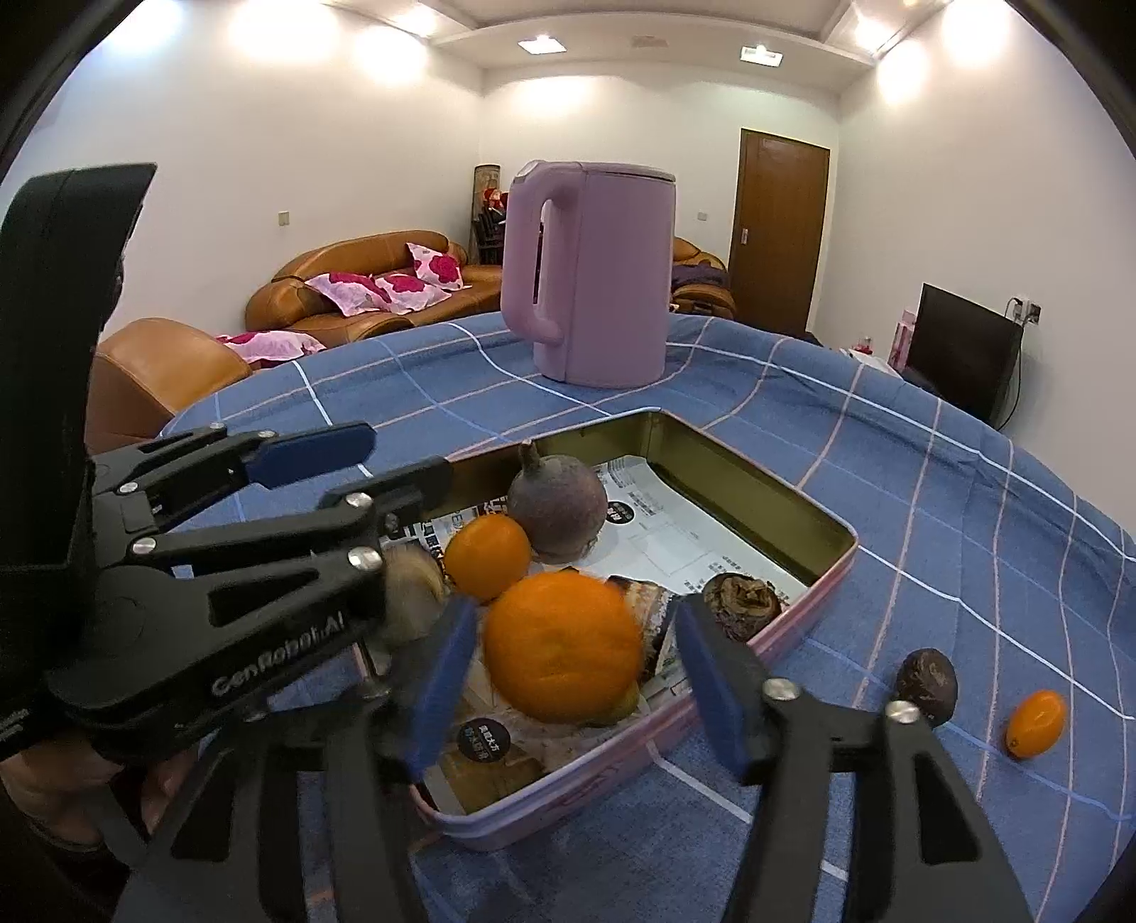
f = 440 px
Suppose a cable pulls the dark fruit at pixel (558, 498) and the orange at pixel (561, 639) toward the lens at the same speed. Does the dark fruit at pixel (558, 498) arrive first?
No
If the true camera distance of the orange at pixel (561, 639) were mistakenly recorded as the distance of the dark fruit at pixel (558, 498), would the recorded value for the dark fruit at pixel (558, 498) be too high or too low?
Too low
